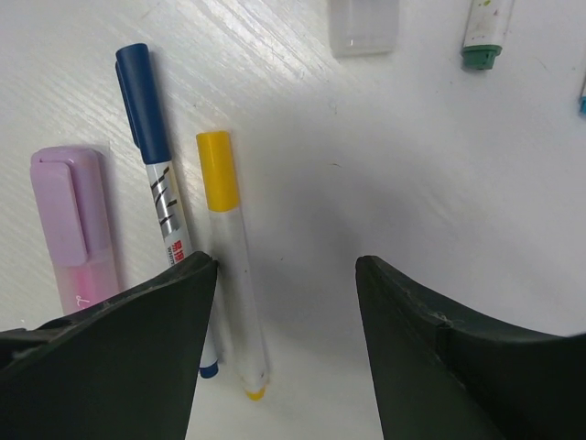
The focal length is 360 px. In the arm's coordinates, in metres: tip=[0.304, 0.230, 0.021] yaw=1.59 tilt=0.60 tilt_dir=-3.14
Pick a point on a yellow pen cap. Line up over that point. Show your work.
Yellow pen cap: at (216, 159)
Spot straight below the gripper: (284, 256)
Offset right in the picture ~ -0.026 m
Offset up in the picture ~ 0.043 m
Picture right, in the arm's axes = (cos(yaw), sin(yaw)) = (cos(1.59), sin(1.59)) = (-0.019, 1.000)
Picture up, in the arm's axes = (-sin(yaw), cos(yaw)) = (-1.000, -0.019)
Move = offset right * picture right + offset up * picture up = -0.026 * (-0.019, 1.000) + 0.043 * (-1.000, -0.019) = (-0.043, -0.027) m
Target = tip + move = (0.304, 0.230) + (-0.043, -0.027) = (0.261, 0.203) m
Length of the move = sqrt((-0.043)**2 + (-0.027)**2) = 0.051 m
Already lined up (within 0.02 m)? 0.051 >= 0.02, so no
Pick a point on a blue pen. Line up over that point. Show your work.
Blue pen: at (133, 61)
Spot straight below the gripper: (284, 256)
Offset right in the picture ~ -0.054 m
Offset up in the picture ~ 0.076 m
Picture right, in the arm's axes = (cos(yaw), sin(yaw)) = (cos(1.59), sin(1.59)) = (-0.019, 1.000)
Picture up, in the arm's axes = (-sin(yaw), cos(yaw)) = (-1.000, -0.019)
Move = offset right * picture right + offset up * picture up = -0.054 * (-0.019, 1.000) + 0.076 * (-1.000, -0.019) = (-0.075, -0.055) m
Target = tip + move = (0.304, 0.230) + (-0.075, -0.055) = (0.229, 0.175) m
Length of the move = sqrt((-0.075)**2 + (-0.055)**2) = 0.093 m
Already lined up (within 0.02 m)? 0.093 >= 0.02, so no
